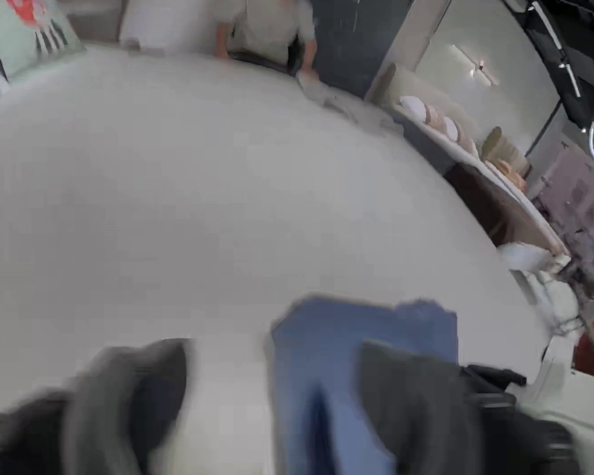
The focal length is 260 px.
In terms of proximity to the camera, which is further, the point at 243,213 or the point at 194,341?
the point at 243,213

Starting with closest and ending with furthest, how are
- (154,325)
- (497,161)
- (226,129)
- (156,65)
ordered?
(154,325), (226,129), (156,65), (497,161)

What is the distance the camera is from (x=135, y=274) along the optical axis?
6.97 inches

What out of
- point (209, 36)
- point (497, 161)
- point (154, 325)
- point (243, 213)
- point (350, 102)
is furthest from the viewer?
point (497, 161)

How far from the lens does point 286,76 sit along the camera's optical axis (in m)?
1.06

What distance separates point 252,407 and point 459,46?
385.3cm

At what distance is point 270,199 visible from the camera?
318 millimetres

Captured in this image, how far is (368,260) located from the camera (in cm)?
31.1

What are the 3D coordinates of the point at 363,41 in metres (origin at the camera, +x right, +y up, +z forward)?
(0.759, 2.099, 2.164)

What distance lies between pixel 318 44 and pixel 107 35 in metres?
2.03

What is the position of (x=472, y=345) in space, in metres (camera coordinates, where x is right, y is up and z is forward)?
(0.247, -0.149, 0.284)

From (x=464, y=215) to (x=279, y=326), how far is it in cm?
68.8

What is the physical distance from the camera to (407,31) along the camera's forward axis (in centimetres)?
208.8

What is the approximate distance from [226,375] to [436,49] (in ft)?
11.78

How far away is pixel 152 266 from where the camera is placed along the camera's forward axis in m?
0.19

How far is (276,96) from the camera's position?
2.268 ft

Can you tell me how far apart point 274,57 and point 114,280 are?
151.0 centimetres

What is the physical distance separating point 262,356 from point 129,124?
0.39 metres

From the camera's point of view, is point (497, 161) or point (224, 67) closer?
point (224, 67)

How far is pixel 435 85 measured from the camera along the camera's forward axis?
8.519 feet

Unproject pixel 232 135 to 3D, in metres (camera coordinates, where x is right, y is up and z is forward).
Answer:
(-0.108, 0.174, 0.404)

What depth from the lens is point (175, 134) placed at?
345 mm
